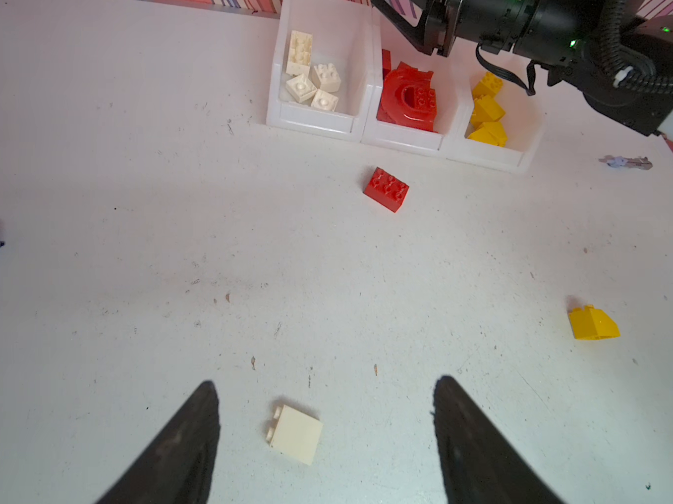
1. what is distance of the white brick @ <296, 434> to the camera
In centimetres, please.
28.4
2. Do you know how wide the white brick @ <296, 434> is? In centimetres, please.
4.5
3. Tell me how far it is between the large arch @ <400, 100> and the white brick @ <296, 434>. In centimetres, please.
37.9
